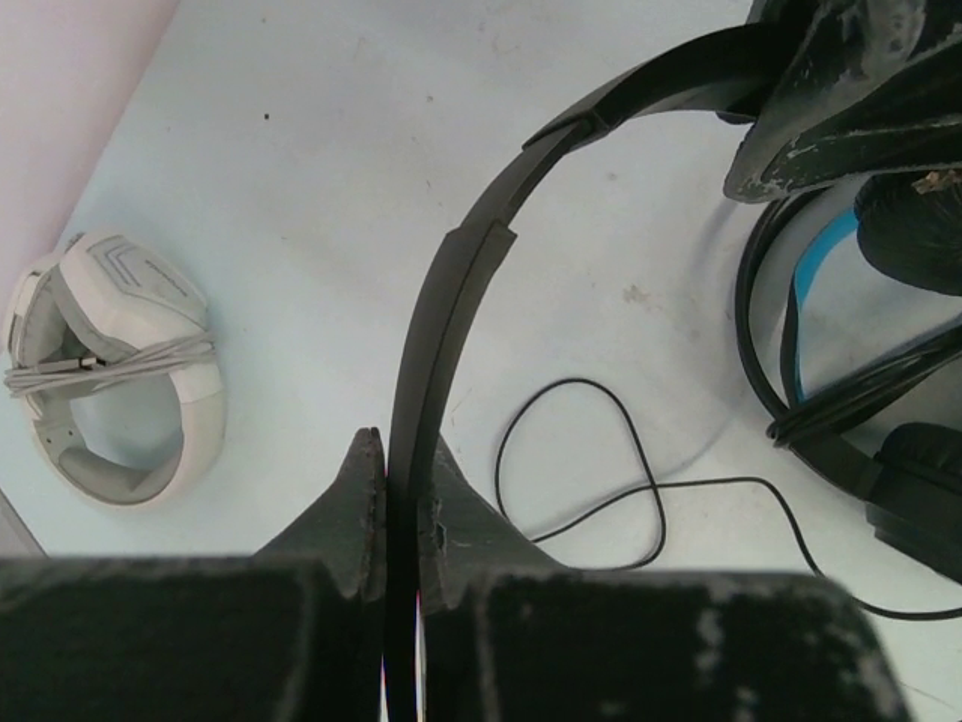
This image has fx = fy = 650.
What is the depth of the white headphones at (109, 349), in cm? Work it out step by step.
Actual size ≈ 18.0 cm
Edge pixels: (59, 253), (178, 481)
Size in pixels = √((178 − 59)² + (481 − 253)²) = 257 px
Depth = focal length × actual size ÷ size in pixels = 650 × 18.0 ÷ 257 = 45.5 cm
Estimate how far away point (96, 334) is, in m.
0.435
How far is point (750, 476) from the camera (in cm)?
35.1
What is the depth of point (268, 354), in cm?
48.6
